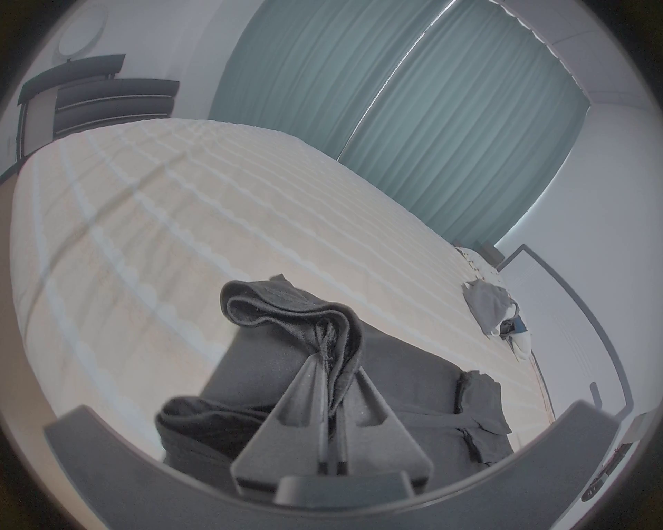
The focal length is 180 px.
(1) Can you tell how much farther the camera is from point (300, 116) than from point (297, 184) (inches)?
Solution: By about 33.5 inches.
(2) At what distance from the camera does point (263, 345) appear (inches)?
Solution: It's roughly 5.1 inches from the lens.
(3) delta depth point (424, 240) vs point (261, 335) (inches)?
Solution: Around 24.9 inches deeper.
